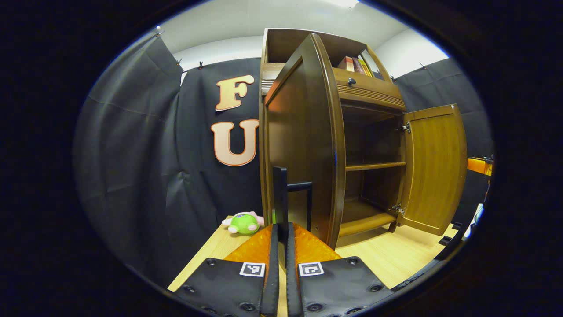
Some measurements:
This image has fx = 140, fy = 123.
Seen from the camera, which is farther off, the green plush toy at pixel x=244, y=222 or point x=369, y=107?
green plush toy at pixel x=244, y=222
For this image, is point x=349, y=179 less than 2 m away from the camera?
yes
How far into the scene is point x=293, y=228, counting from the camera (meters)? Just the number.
0.113
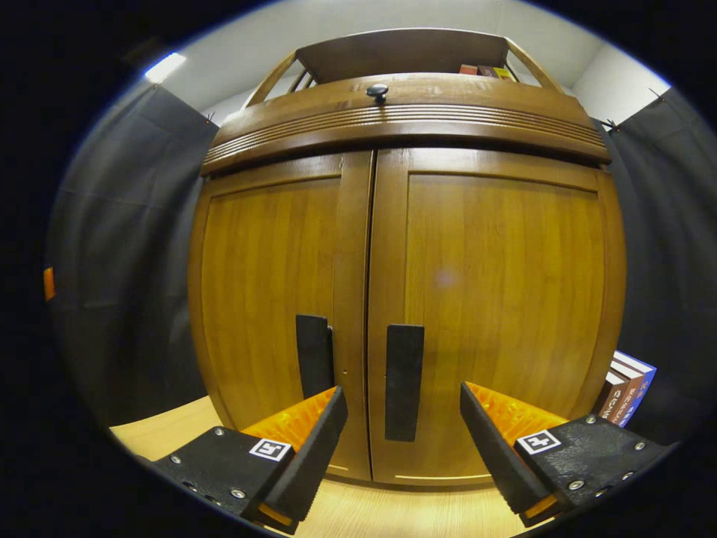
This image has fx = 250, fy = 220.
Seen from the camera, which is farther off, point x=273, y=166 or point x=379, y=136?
point x=273, y=166
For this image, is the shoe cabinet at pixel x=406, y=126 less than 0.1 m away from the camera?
no
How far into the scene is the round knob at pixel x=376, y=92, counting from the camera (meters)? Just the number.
0.214
